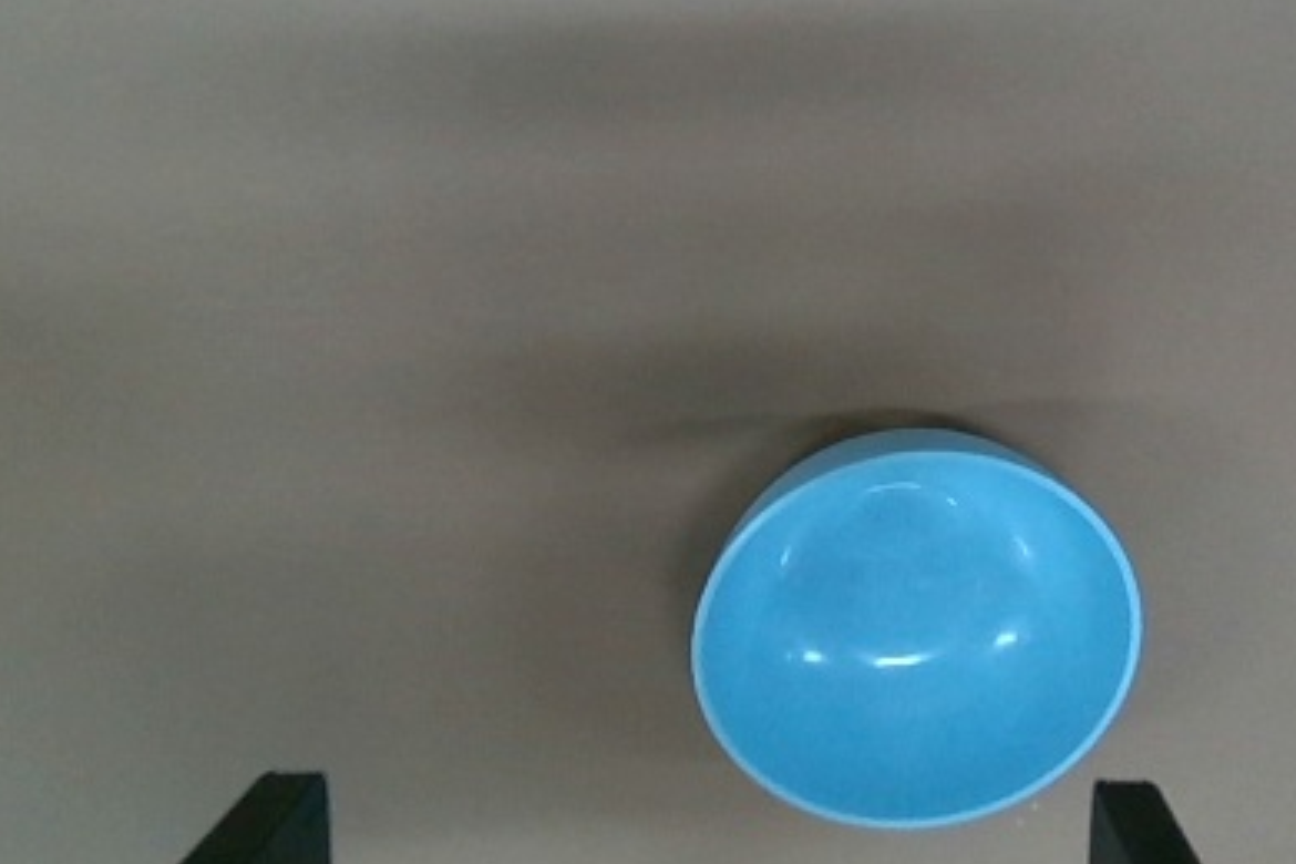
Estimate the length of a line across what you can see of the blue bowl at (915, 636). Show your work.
True size ≈ 13.0 cm
Edge pixels: (764, 783), (1061, 487)
Size in pixels = √((1061 - 764)² + (783 - 487)²) = 419 px
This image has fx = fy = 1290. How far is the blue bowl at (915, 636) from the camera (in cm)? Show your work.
Distance = focal length × true size / size in pixels = 1290 × 13.0 / 419 = 40.0 cm
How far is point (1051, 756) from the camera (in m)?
0.401
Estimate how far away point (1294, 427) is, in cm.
42.5
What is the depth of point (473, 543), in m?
0.422
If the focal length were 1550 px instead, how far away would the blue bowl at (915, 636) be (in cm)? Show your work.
Distance = focal length × true size / size in pixels = 1550 × 13.0 / 419 = 48.1 cm
